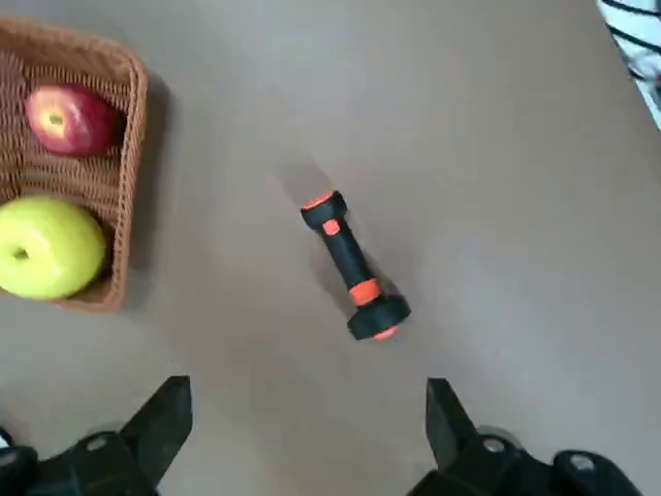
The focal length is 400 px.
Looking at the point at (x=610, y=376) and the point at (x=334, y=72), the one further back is the point at (x=610, y=376).
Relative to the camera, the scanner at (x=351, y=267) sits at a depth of 431mm.
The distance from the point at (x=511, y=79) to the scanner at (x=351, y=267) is 281mm.
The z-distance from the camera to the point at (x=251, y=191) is 484mm.
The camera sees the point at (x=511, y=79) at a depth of 452mm.
